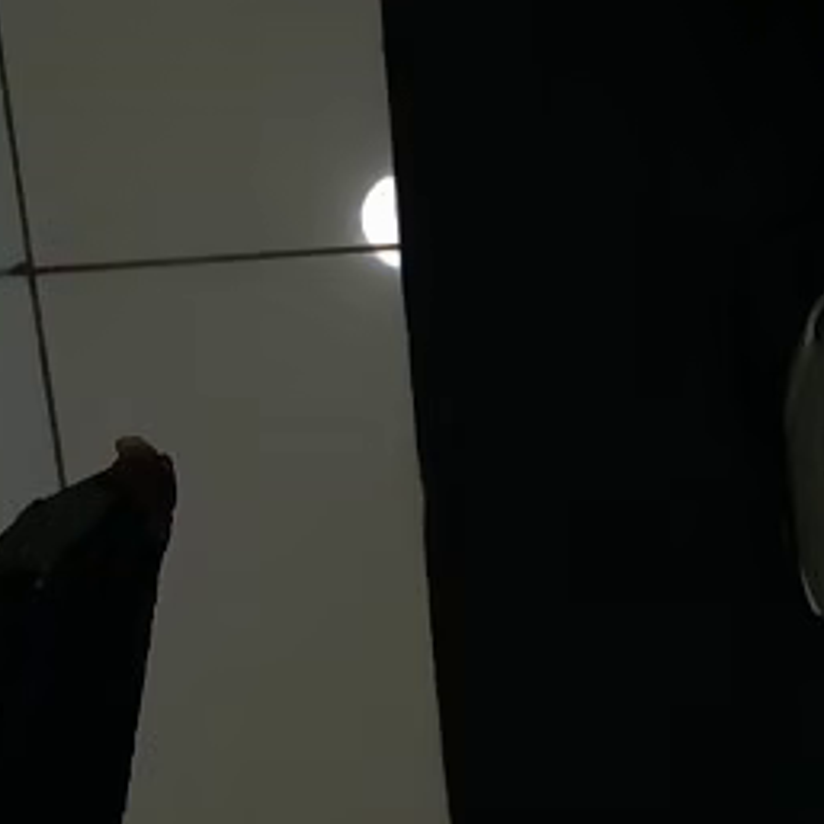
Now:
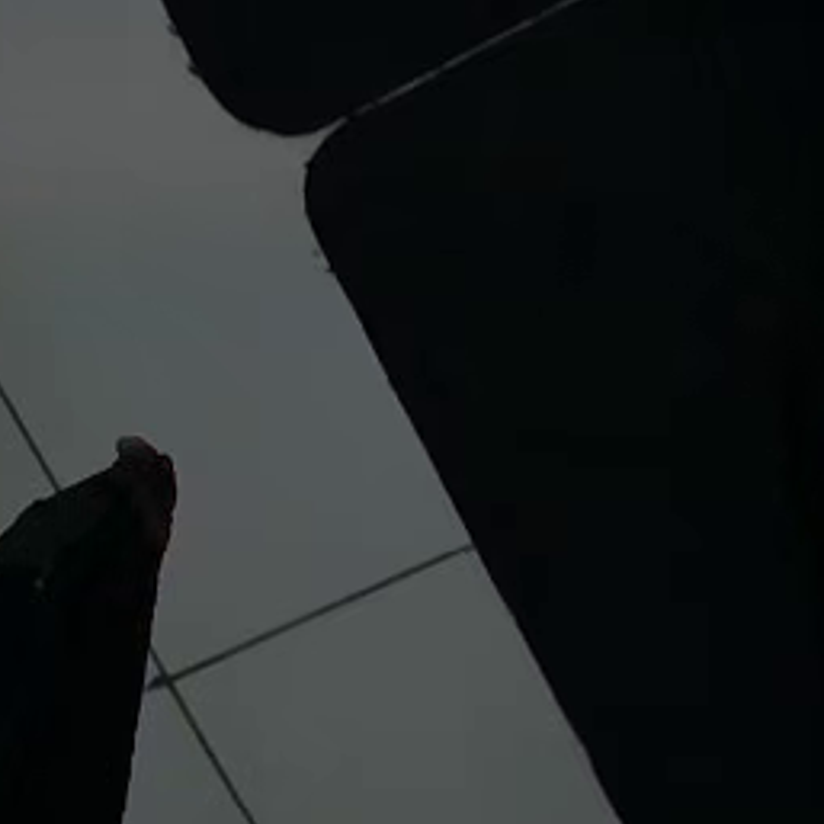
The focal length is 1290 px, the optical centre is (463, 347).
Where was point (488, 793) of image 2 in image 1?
[312, 507]
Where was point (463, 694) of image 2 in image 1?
[327, 396]
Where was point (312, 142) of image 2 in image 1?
out of view
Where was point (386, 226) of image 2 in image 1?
out of view
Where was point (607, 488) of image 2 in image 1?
[553, 243]
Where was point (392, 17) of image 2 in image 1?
out of view
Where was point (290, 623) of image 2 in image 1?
[181, 259]
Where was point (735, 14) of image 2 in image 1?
out of view
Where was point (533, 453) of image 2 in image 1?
[495, 179]
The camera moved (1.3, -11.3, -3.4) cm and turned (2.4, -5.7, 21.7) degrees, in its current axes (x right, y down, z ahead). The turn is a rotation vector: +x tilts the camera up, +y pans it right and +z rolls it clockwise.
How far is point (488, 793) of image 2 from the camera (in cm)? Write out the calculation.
Same point in image 1: (312, 507)
Lens distortion: small
Corrected for the turn = (312, 507) rotated by (-2.4, 5.7, -21.7) degrees = (517, 581)
Shift in y = 581 - 793 = -212 px
Pixels from centre = 581 - 347 = 234 px
Depth = (focal length * move down - pixels from centre * move ahead) / shift = (1290 * (-11.3) - 234 * (-3.4)) / (-212) = (-14577 - (-795.6)) / (-212) = -13781.4 / (-212) = 65.0 cm
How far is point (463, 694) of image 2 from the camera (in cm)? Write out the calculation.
Same point in image 1: (327, 396)
Lens distortion: small
Corrected for the turn = (327, 396) rotated by (-2.4, 5.7, -21.7) degrees = (490, 471)
Shift in y = 471 - 694 = -223 px
Pixels from centre = 471 - 347 = 124 px
Depth = (focal length * move down - pixels from centre * move ahead) / shift = (1290 * (-11.3) - 124 * (-3.4)) / (-223) = (-14577 - (-421.6)) / (-223) = -14155.4 / (-223) = 63.5 cm
